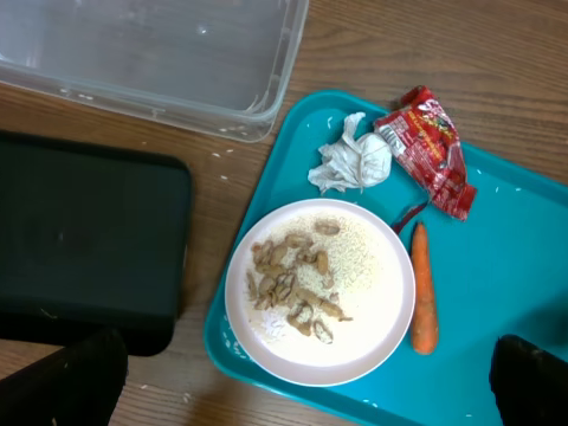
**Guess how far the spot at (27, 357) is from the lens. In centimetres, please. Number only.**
40.0

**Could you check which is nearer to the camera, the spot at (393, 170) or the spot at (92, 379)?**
spot at (92, 379)

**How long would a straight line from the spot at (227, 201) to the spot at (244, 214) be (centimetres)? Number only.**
2.1

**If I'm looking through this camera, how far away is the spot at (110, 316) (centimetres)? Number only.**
39.6

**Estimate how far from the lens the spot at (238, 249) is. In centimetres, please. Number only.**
37.5

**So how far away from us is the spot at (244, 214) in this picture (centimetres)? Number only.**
39.2

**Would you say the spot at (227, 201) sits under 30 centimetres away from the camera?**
No

